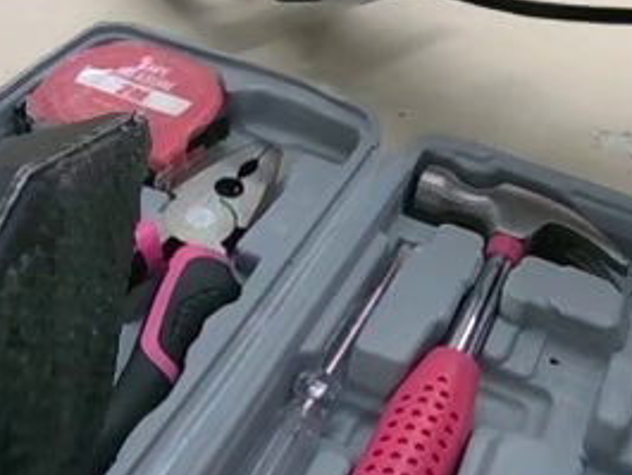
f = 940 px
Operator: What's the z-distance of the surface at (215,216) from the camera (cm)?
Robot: Maybe 29.4 cm.
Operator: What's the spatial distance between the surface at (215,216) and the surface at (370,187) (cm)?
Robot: They're about 5.0 cm apart.
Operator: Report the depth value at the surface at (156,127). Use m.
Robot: I'd estimate 0.316 m.
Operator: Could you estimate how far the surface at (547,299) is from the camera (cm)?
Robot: The camera is 27.2 cm from the surface at (547,299).
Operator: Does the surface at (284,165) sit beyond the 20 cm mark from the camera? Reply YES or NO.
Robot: YES
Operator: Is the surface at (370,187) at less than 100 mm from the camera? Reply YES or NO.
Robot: NO
